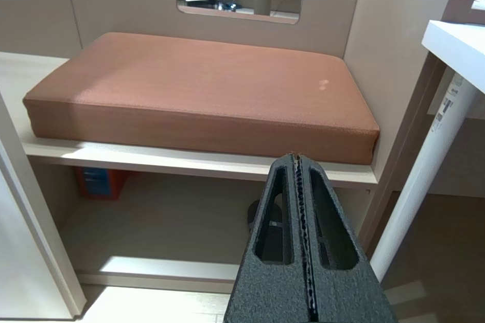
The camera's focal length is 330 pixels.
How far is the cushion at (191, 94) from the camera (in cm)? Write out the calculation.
Actual size ≈ 65.1 cm
Edges: (41, 81), (369, 110)
Apparent size = sqrt((369 - 41)^2 + (110 - 81)^2) = 329 px
Distance = focal length * actual size / apparent size = 330 * 65.1 / 329 = 65.3 cm
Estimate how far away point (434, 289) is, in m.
0.933
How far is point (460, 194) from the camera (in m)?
1.293
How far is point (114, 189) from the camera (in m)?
0.987
